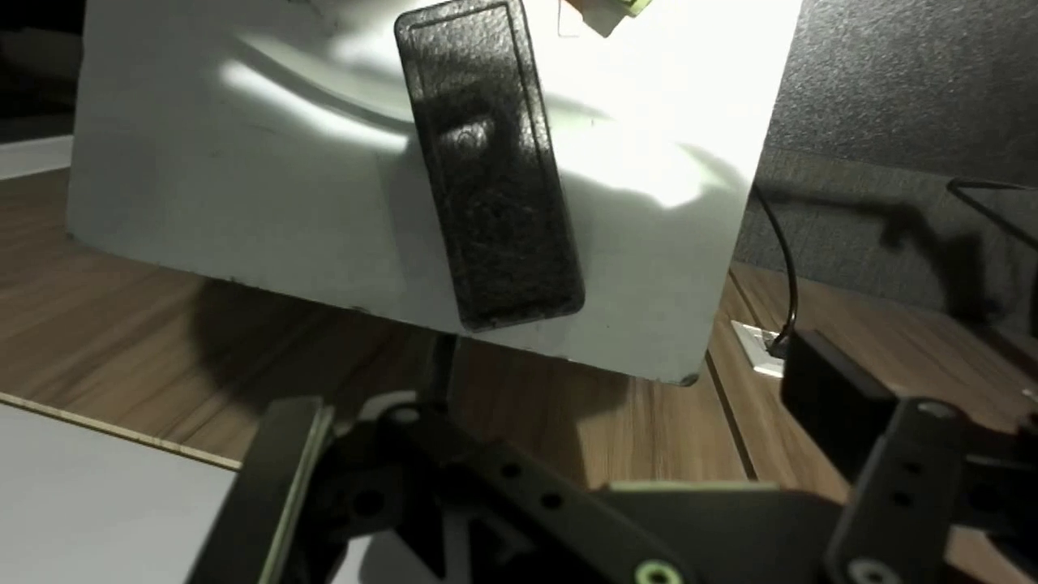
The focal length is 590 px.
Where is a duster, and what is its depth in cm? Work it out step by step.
Location: (495, 178)
Edges: (428, 175), (552, 148)
Apparent span = sqrt((552 - 428)^2 + (175 - 148)^2) = 127 px
Actual span: about 4.7 cm
Distance = focal length * actual span / apparent span = 590 * 4.7 / 127 = 21.8 cm
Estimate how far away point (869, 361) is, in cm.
82.3
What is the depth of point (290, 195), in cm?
26.3
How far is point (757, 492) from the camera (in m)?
0.095
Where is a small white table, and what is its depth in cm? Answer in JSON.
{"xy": [244, 195], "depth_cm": 26.6}
